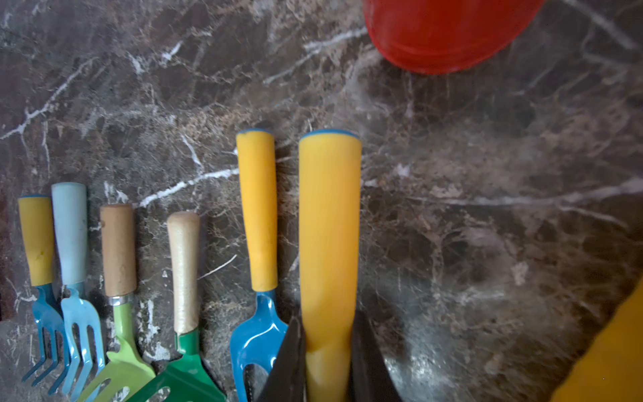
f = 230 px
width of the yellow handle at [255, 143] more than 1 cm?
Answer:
Yes.
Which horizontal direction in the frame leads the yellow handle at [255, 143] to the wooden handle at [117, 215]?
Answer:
left
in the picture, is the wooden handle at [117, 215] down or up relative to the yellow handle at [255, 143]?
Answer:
down
